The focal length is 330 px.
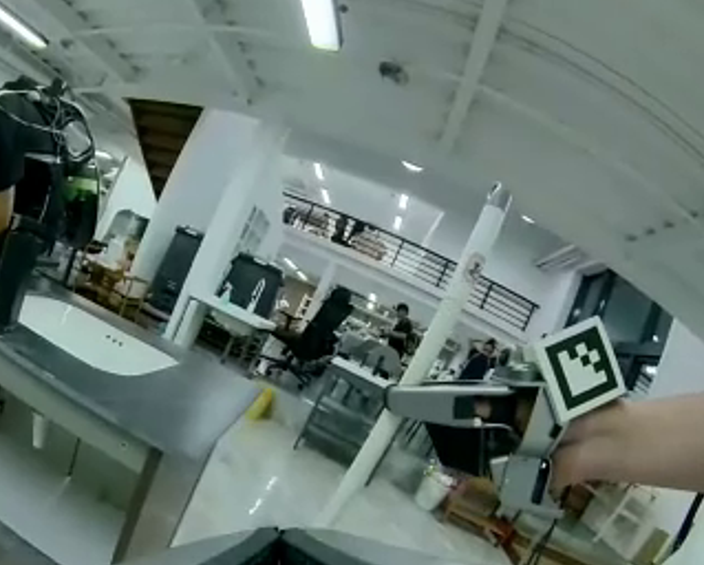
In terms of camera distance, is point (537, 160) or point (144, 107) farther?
point (144, 107)

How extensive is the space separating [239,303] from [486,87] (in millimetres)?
2457

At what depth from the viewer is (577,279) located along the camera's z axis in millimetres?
7231

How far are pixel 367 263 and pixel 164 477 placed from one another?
6.853 meters

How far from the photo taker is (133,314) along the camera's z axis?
2630mm

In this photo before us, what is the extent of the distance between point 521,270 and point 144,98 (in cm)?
769.0

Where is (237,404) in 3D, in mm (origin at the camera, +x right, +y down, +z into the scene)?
(-207, 222, 558)

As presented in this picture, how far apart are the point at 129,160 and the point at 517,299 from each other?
26.547ft

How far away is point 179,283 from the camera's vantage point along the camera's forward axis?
10.128 ft

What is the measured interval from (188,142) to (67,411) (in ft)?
12.129

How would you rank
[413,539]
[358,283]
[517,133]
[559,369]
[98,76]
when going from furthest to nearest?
[358,283] → [98,76] → [517,133] → [413,539] → [559,369]

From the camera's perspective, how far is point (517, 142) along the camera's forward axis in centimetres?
256.8

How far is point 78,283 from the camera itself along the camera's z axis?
2.573m

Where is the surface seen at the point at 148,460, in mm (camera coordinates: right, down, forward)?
(-247, 213, 320)

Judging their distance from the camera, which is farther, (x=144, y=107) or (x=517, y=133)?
(x=144, y=107)

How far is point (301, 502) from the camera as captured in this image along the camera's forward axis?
5.218 feet

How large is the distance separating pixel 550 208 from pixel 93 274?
4.415 meters

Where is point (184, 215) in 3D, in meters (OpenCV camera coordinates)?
(-1.694, -0.769, 3.257)

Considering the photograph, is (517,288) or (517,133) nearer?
(517,133)

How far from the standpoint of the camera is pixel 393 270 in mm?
7184

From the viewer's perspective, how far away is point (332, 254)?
23.175 feet

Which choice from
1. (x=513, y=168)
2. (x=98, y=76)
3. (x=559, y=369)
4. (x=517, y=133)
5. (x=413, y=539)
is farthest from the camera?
(x=98, y=76)

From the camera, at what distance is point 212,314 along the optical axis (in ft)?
9.044
